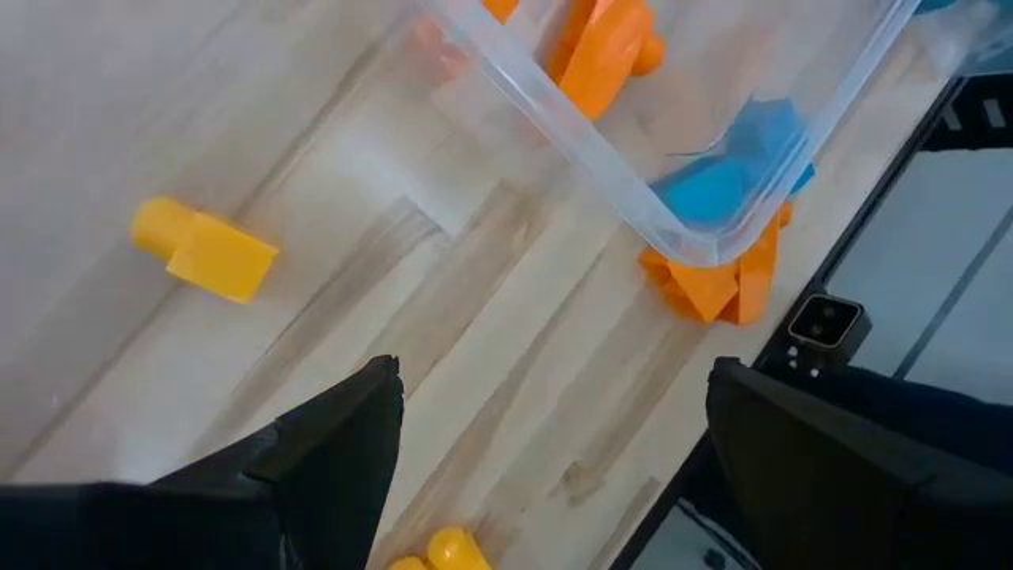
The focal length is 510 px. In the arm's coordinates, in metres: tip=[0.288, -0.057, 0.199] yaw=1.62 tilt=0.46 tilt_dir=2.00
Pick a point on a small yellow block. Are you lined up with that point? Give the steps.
Small yellow block: at (219, 258)
Going straight down, the gripper lands at: (378, 264)
Offset right in the image ≈ -0.078 m
Offset up in the image ≈ 0.011 m
Image right, in the arm's axes = (cos(yaw), sin(yaw)) = (cos(1.62), sin(1.62)) = (-0.049, 0.999)
Image up, in the arm's axes = (-sin(yaw), cos(yaw)) = (-0.999, -0.049)
Move = offset right × image right + offset up × image up = -0.078 × (-0.049, 0.999) + 0.011 × (-0.999, -0.049) = (-0.007, -0.078) m
Target = tip + move = (0.288, -0.057) + (-0.007, -0.078) = (0.281, -0.135) m
Distance to move = √((-0.007)² + (-0.078)²) = 0.078 m
Lined up (within 0.02 m)? 0.078 ≥ 0.02, so no
